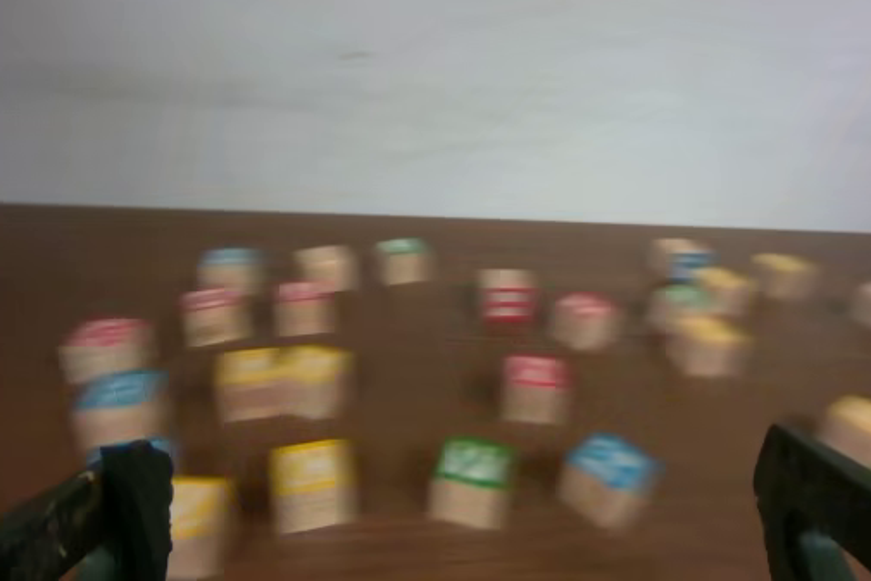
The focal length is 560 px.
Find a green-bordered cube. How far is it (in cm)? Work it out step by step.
Pixel: (469, 488)
Edges: (464, 523), (479, 440)
Span in pixels = sqrt((479 - 464)^2 + (523 - 440)^2) = 84 px
True span ≈ 4.2 cm
Distance = focal length * true span / span in pixels = 560 * 4.2 / 84 = 28.0 cm
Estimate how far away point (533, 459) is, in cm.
33.2
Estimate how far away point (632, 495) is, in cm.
31.4
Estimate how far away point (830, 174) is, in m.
0.648
